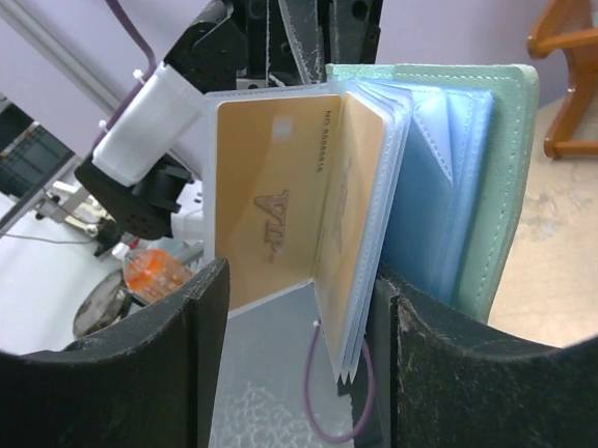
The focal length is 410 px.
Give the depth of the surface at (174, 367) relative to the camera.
79 millimeters
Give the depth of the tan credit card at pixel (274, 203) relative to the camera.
153 millimeters
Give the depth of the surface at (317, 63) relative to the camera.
182 millimeters
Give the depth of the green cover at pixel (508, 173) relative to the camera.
99 millimeters
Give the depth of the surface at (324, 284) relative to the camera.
161 millimeters
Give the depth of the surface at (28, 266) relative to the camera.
2577 millimeters
